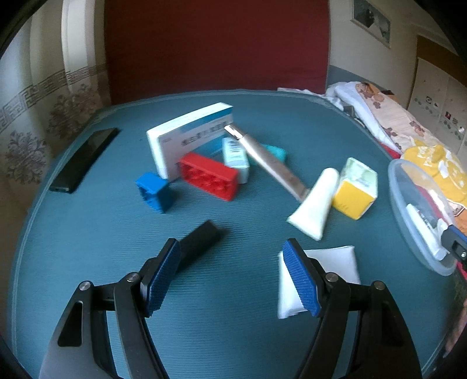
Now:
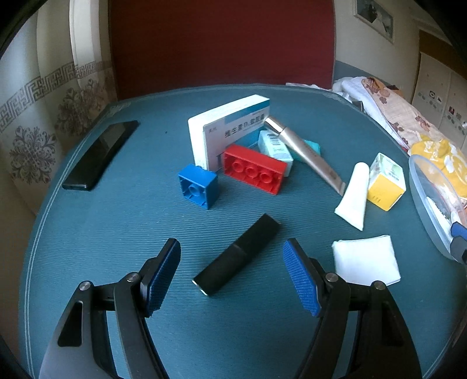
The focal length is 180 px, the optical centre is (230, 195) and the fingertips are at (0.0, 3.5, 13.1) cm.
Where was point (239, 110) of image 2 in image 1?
[197, 119]
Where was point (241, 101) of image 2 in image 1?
[203, 110]
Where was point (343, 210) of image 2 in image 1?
[297, 218]
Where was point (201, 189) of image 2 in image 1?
[155, 195]
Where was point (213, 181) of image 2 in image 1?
[164, 189]
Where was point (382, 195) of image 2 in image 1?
[350, 202]
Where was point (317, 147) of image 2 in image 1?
[282, 153]
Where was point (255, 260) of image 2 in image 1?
[195, 264]
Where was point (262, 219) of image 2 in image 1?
[203, 225]
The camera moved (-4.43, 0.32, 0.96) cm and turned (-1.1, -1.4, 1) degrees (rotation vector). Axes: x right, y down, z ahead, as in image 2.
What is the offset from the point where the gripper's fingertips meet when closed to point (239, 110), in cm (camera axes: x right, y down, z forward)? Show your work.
Match in image 1: (197, 119)
Lens distortion: too large to triangulate
Estimated depth ≈ 17.2 cm
Right of the camera ≈ 1.0 cm
Down from the camera ≈ -8.9 cm
From the fingertips = (right, down, depth) - fingertips = (1.0, -8.9, 17.2) - (0.0, 3.5, 13.1) = (1.0, -12.4, 4.1) cm
Between the fingers? no
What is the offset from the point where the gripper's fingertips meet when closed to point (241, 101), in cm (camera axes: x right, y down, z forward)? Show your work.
Match in image 1: (203, 110)
Lens distortion: too large to triangulate
Estimated depth ≈ 18.8 cm
Right of the camera ≈ 1.3 cm
Down from the camera ≈ -10.9 cm
From the fingertips = (right, down, depth) - fingertips = (1.3, -10.9, 18.8) - (0.0, 3.5, 13.1) = (1.3, -14.4, 5.7) cm
Between the fingers? no
